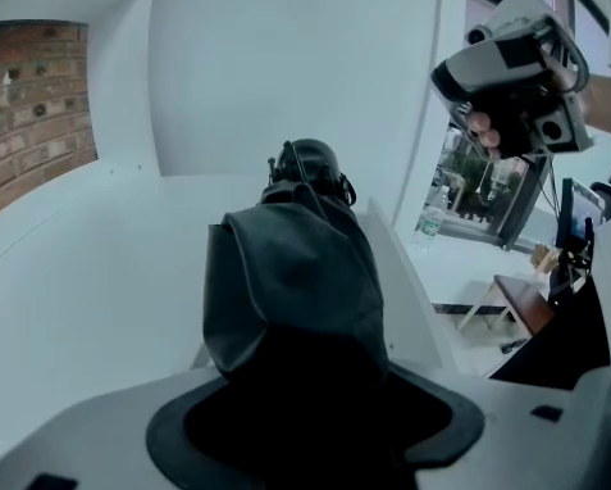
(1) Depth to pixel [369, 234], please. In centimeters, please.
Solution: 38.6
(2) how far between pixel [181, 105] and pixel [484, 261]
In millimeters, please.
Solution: 1645
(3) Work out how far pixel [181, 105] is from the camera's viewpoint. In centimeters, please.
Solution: 58.5
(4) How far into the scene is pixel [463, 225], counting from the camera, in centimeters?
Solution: 111.9
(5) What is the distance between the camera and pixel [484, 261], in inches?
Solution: 34.0
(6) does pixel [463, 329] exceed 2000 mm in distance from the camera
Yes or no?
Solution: No
